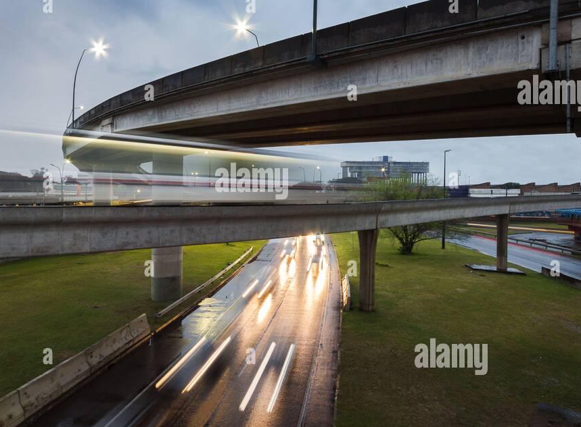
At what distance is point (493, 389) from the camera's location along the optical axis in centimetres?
1259

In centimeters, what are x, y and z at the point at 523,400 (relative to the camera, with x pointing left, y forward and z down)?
(-691, 1200, 561)

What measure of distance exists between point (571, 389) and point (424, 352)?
14.4 feet

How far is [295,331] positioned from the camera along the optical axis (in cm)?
1701

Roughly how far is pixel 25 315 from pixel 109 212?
11.7m

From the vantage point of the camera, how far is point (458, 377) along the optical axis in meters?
13.4

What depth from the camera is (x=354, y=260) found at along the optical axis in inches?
1484

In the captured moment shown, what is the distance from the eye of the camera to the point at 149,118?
16.0m

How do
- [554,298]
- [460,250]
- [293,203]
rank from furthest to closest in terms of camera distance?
[460,250]
[554,298]
[293,203]

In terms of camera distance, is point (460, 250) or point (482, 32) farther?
point (460, 250)

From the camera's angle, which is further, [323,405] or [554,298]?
[554,298]

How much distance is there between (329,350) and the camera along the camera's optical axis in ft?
49.4

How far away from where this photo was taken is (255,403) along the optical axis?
1075 cm

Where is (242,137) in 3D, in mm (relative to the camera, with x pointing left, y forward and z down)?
(2543, 18888, -3915)

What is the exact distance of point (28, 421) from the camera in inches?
352

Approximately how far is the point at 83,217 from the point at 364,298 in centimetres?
1508

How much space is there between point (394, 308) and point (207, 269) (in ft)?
50.7

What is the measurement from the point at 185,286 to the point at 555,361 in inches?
759

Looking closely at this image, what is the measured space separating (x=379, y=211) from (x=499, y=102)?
32.4 feet

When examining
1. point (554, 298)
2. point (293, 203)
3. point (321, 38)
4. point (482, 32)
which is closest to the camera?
point (482, 32)

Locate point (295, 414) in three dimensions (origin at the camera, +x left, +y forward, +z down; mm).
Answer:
(-77, 10295, 5520)

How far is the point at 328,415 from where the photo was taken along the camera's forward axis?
409 inches

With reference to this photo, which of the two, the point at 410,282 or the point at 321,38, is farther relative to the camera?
the point at 410,282
